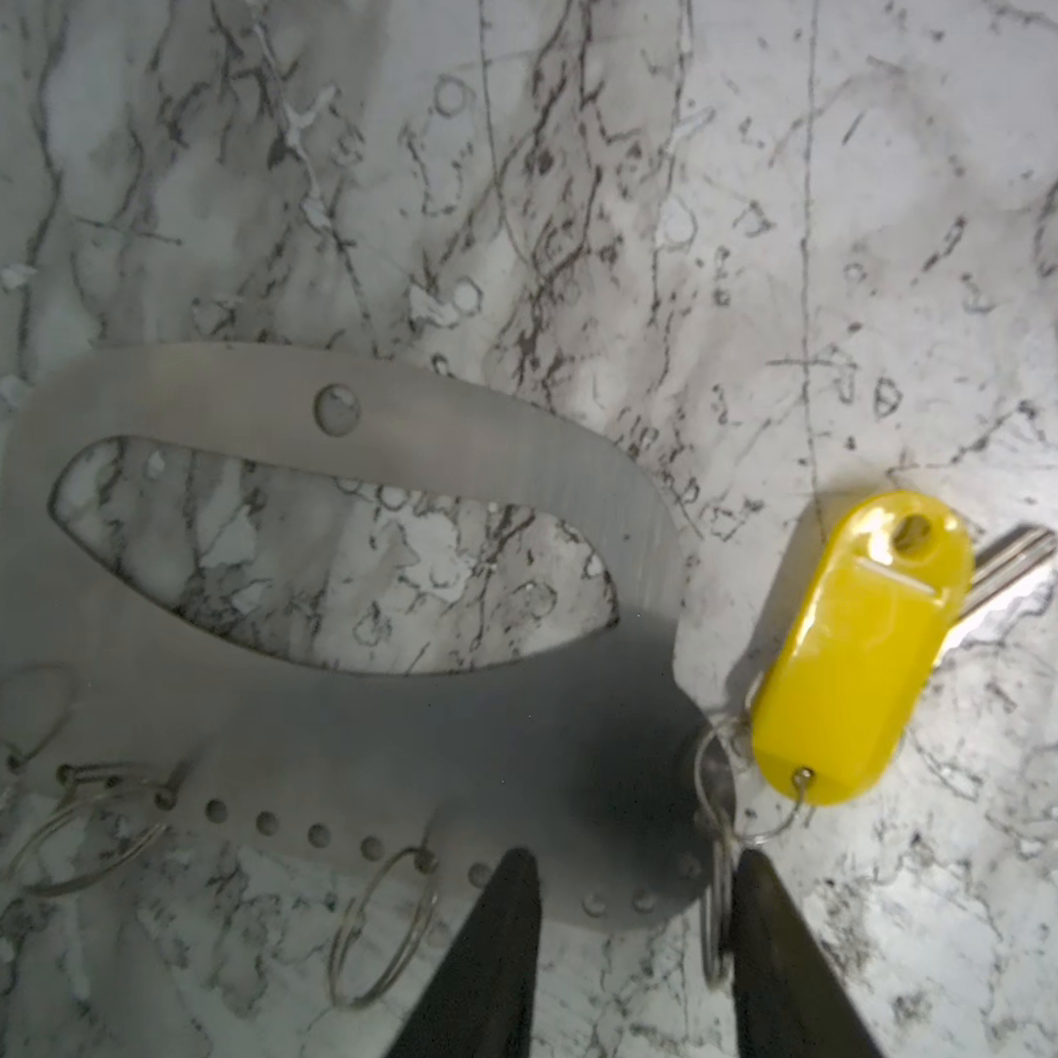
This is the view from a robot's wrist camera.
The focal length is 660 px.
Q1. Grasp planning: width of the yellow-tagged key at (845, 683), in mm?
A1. 21 mm

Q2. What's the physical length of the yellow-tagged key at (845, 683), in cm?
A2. close to 4.9 cm

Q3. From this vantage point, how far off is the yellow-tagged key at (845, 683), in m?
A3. It's roughly 0.100 m from the lens.

